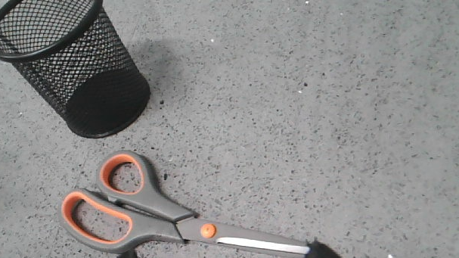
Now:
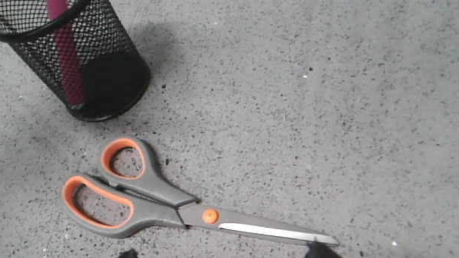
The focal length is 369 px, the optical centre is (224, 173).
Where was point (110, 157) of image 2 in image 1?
[108, 173]
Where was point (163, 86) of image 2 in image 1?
[161, 102]
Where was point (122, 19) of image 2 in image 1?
[122, 36]
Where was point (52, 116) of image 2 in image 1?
[52, 132]
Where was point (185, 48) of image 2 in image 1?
[183, 65]
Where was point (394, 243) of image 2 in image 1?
[390, 255]
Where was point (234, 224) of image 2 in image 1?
[231, 238]
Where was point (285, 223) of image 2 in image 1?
[282, 237]
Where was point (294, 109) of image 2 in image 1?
[290, 124]
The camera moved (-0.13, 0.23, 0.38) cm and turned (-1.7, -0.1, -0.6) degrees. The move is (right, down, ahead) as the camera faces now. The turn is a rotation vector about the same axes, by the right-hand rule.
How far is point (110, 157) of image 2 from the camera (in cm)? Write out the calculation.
Same point in image 1: (108, 173)
Lens distortion: small
With the camera's turn undone = (108, 173) rotated by (1.7, 0.1, 0.6) degrees = (109, 161)
Parallax in y = 161 - 157 = 4 px, too small to triangulate
Estimated depth ≈ 29.3 cm
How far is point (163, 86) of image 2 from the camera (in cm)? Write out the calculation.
Same point in image 1: (161, 102)
Lens distortion: small
With the camera's turn undone = (161, 102) rotated by (1.7, 0.1, 0.6) degrees = (162, 90)
Parallax in y = 90 - 86 = 4 px, too small to triangulate
Estimated depth ≈ 32.7 cm
